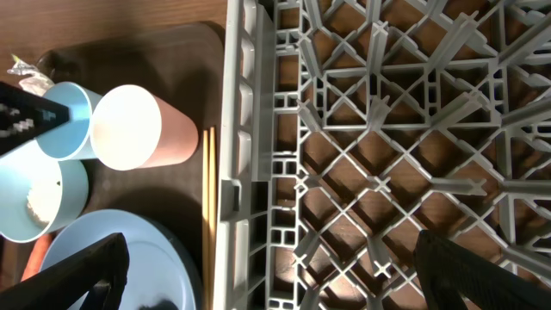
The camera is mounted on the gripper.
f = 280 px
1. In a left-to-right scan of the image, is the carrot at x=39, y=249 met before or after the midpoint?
before
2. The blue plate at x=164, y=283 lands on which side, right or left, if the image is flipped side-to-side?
right
